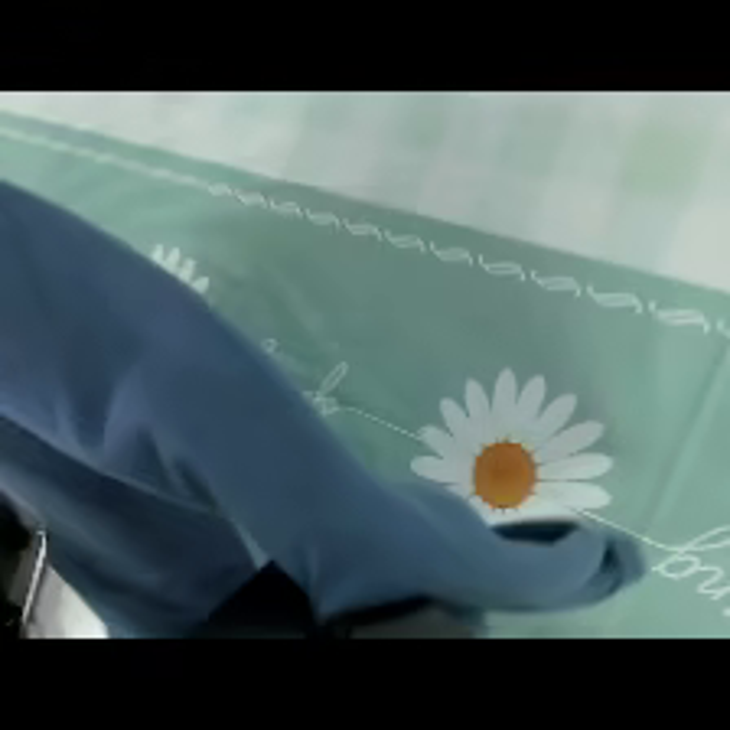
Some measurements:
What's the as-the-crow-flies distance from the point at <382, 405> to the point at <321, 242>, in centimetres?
about 12.7 cm
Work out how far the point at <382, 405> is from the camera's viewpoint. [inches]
about 18.7 in
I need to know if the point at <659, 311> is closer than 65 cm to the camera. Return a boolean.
true
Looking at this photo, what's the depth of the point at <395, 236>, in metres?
about 0.486 m
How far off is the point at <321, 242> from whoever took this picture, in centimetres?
about 51.8 cm
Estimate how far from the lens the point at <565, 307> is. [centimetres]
about 42.2 cm
